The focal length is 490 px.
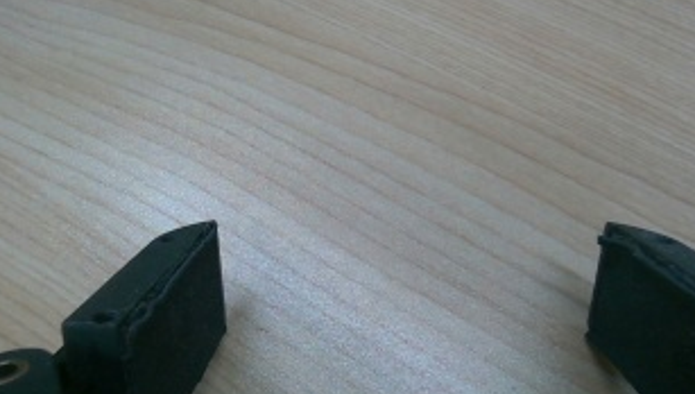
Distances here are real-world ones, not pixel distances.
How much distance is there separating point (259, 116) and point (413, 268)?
0.058 meters

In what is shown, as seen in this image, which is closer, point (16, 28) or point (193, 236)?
point (193, 236)

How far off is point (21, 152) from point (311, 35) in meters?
0.084

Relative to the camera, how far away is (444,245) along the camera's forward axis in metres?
0.111

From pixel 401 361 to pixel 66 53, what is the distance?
0.129 metres

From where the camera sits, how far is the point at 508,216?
11.4 cm

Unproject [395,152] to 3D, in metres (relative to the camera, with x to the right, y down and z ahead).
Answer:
(0.012, -0.011, 0.125)

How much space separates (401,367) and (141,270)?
0.054 metres

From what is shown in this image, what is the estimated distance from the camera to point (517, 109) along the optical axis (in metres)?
0.131

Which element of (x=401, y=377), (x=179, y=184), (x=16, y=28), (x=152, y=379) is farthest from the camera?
(x=16, y=28)

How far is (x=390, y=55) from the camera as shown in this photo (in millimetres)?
143

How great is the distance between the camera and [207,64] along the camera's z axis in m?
0.143

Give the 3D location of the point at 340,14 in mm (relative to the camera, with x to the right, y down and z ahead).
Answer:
(-2, -55, 152)

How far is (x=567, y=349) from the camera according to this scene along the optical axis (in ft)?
0.320

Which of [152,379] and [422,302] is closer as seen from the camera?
[152,379]

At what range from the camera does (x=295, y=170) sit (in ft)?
0.404

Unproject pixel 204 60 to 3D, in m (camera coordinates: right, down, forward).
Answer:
(-0.041, -0.039, 0.144)

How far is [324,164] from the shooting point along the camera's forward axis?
4.87 inches

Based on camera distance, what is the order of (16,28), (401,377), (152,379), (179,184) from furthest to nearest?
(16,28)
(179,184)
(401,377)
(152,379)

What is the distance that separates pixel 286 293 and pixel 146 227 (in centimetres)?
3.8

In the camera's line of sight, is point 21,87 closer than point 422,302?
No

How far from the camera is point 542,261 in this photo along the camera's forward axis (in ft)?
0.354

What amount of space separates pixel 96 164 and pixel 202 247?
0.063 m
